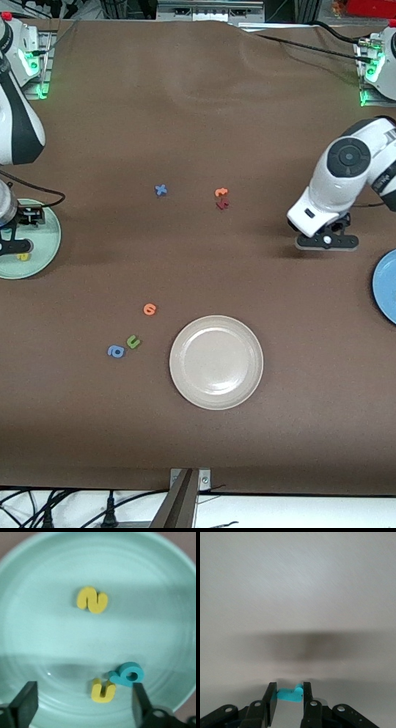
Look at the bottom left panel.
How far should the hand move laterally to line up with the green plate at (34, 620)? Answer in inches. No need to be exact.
left 2 in
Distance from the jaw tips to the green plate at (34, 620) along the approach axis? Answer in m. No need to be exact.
0.02 m
